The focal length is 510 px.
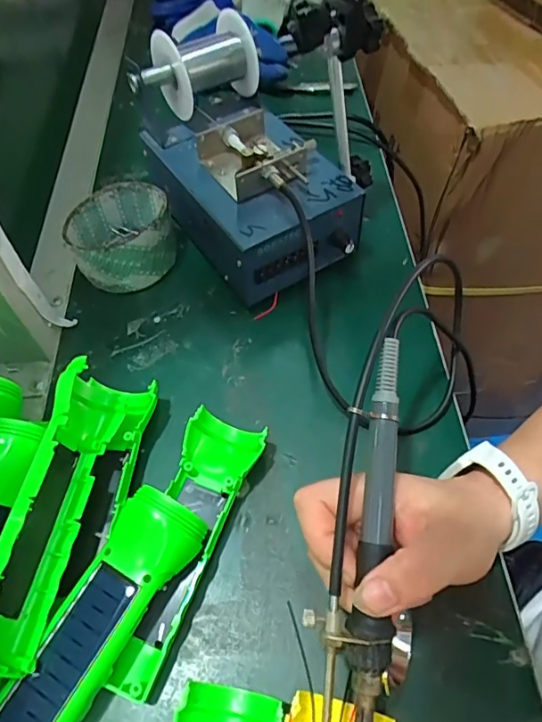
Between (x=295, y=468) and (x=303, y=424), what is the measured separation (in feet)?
0.116

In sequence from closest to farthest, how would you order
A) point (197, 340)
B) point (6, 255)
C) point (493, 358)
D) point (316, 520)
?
point (316, 520)
point (6, 255)
point (197, 340)
point (493, 358)

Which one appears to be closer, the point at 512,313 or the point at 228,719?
the point at 228,719

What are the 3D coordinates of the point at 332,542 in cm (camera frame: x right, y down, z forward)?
(2.8, 8.4, 23.6)

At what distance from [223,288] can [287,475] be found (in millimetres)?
172

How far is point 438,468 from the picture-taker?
34.6 cm

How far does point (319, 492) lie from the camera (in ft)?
0.806

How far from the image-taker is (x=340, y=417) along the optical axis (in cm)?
37.1

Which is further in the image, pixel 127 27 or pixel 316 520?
pixel 127 27

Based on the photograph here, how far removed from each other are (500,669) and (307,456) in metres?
0.160

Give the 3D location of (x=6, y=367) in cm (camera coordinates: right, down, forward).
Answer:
(-20.3, 0.5, 39.4)

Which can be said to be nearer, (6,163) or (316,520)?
(316,520)

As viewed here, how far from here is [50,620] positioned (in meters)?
0.271

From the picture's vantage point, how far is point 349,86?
60.0 centimetres

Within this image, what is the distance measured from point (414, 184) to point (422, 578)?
1.477 ft

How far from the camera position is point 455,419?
36.4cm

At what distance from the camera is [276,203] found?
393mm

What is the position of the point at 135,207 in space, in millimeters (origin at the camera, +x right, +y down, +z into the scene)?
(-121, -138, 461)

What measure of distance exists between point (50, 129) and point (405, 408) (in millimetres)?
714

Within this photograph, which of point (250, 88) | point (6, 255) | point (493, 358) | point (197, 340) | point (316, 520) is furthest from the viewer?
point (493, 358)

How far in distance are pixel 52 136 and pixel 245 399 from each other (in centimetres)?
61.6

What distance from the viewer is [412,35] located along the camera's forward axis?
63.9cm

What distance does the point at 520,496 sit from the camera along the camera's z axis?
10.85 inches
